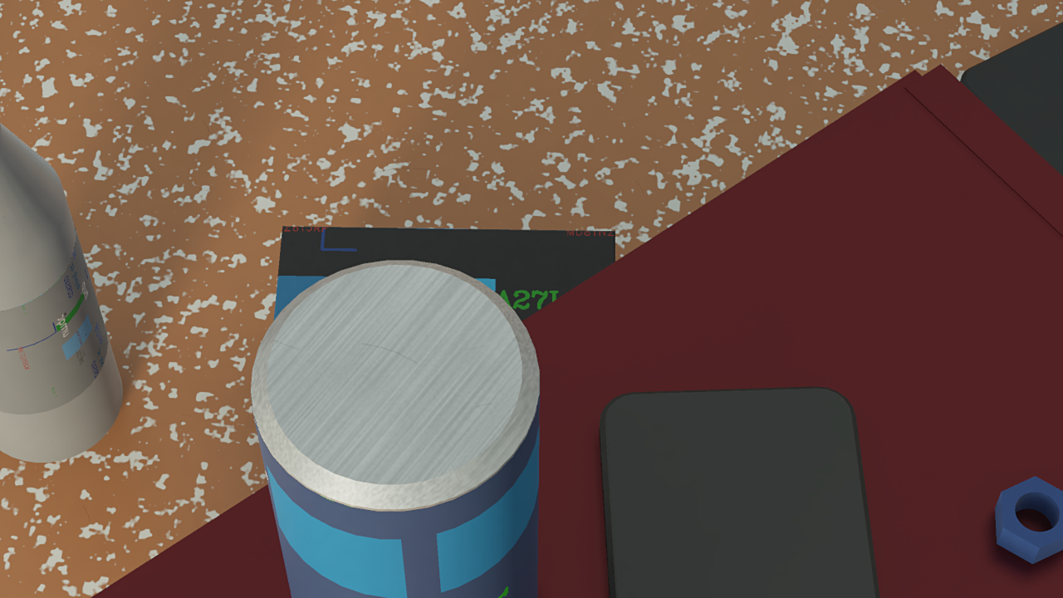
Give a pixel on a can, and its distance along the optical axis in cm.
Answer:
[401, 436], 49.5 cm

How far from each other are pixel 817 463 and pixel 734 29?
0.439m

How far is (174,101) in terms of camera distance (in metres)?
1.002

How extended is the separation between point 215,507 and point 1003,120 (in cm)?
38.4

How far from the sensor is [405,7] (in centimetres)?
103.2

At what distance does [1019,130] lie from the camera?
980mm

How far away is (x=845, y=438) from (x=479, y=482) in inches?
6.50

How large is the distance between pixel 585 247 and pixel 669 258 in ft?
0.664

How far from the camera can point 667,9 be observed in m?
1.032

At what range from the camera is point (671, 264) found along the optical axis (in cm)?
66.6

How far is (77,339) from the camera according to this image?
0.849m

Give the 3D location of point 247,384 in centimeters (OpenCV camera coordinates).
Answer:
(-11.8, 3.5, 92.4)

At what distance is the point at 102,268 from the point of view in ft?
3.130

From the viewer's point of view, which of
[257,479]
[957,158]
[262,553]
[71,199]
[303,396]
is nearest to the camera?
[303,396]

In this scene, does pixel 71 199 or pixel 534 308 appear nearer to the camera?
pixel 534 308

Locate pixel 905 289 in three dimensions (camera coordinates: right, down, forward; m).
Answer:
(0.111, -0.003, 0.662)

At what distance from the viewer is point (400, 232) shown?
0.872 meters

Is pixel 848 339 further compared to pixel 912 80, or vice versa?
pixel 912 80
